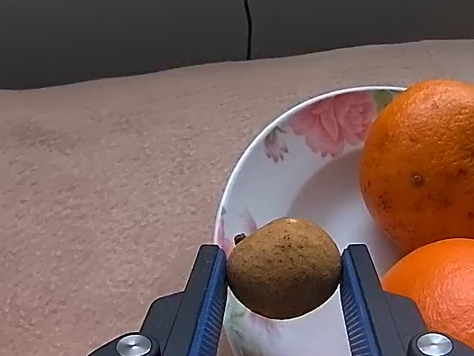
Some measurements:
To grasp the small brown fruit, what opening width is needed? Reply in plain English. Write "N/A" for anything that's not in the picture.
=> The width across the small brown fruit works out to 2.9 cm.
